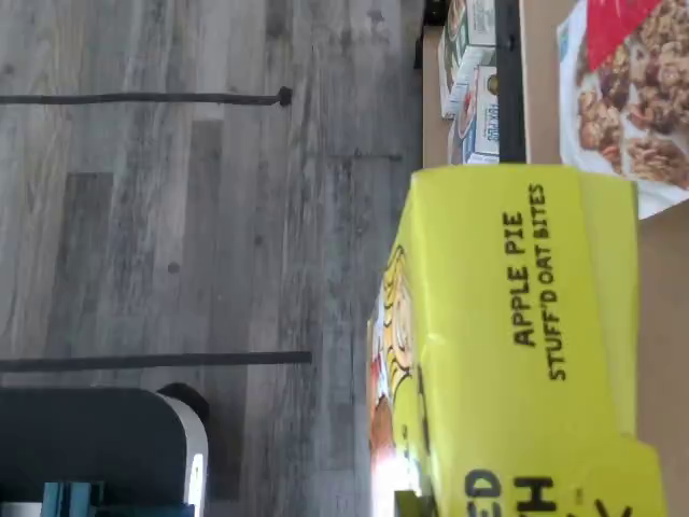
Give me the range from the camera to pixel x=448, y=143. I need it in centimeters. It's 104.2 centimeters away.
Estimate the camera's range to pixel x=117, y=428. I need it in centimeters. I'd estimate 68.0 centimeters.
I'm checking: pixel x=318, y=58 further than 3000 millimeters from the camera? Nope.
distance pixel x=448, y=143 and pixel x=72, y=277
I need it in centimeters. approx 65.6 centimeters
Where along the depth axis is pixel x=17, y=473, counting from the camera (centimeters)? 66.9 centimeters.
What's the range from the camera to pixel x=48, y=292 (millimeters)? I'd estimate 1078 millimeters.
